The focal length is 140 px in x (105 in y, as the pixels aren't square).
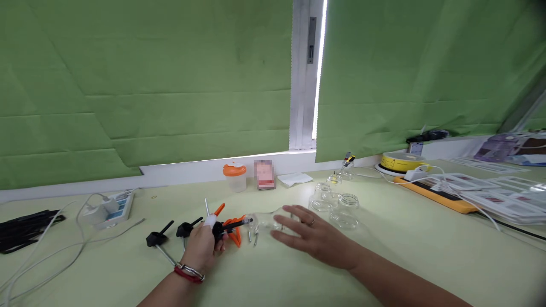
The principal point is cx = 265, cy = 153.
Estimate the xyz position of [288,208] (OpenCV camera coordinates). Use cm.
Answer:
(4.5, 14.1, 26.3)

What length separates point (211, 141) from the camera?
573 mm

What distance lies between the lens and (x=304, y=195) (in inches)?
21.04

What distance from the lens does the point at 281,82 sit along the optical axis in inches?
19.36

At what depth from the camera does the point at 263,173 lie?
0.611m

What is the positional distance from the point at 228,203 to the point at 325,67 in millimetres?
818

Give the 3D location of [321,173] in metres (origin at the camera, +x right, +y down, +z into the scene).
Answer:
(0.291, 0.136, 0.708)

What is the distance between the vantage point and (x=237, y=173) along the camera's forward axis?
539 mm

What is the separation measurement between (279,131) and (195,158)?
0.399m

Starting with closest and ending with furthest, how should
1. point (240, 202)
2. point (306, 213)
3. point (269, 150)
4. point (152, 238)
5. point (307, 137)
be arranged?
point (306, 213) < point (152, 238) < point (240, 202) < point (269, 150) < point (307, 137)

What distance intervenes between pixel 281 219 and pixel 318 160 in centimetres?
54.1

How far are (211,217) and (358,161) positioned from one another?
0.806m

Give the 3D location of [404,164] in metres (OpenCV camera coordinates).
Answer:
(0.646, 0.071, 0.630)

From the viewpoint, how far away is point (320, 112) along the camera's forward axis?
60.8 centimetres

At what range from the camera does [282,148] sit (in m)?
0.641

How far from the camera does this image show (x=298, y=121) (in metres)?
0.675

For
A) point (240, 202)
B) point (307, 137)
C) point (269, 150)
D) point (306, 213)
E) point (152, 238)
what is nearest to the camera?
point (306, 213)

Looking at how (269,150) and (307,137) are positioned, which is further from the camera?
(307,137)

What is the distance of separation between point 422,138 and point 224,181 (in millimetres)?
1125

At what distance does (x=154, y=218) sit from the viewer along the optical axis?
45.9 centimetres

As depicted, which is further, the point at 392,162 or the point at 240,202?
the point at 392,162

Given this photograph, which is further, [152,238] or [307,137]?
[307,137]

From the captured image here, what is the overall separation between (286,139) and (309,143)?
7.40 inches
